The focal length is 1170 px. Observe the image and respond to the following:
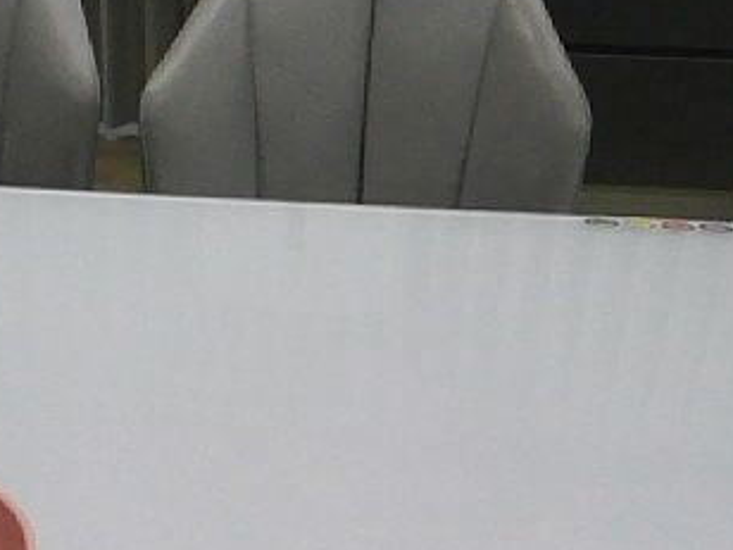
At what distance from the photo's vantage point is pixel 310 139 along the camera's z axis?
133.8 cm

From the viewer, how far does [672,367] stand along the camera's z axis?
2.170 feet

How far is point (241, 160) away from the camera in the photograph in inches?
51.44

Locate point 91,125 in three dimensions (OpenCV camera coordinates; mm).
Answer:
(-300, -164, 1274)

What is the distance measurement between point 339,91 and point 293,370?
764mm

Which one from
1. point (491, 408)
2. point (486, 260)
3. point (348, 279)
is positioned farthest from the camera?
point (486, 260)

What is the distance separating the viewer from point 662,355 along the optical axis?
675 millimetres

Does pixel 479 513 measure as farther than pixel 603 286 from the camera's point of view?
No

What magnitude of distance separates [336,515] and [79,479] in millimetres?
114

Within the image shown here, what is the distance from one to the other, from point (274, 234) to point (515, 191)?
486 mm

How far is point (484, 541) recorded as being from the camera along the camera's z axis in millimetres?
479

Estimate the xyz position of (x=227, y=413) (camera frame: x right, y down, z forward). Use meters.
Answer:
(-0.068, 0.068, 0.570)

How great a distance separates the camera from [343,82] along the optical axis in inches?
52.86

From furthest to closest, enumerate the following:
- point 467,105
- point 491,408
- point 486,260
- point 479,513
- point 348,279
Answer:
1. point 467,105
2. point 486,260
3. point 348,279
4. point 491,408
5. point 479,513

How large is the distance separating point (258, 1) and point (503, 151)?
0.32m

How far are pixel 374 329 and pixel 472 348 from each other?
0.06 m

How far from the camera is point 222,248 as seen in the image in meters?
0.80

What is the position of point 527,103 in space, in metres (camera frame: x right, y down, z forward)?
(0.165, -0.176, 1.254)

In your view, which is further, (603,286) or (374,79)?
(374,79)

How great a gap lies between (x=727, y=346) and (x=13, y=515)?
462 millimetres

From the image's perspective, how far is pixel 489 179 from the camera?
1289mm

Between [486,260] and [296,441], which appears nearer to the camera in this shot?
[296,441]

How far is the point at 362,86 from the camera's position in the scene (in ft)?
4.43
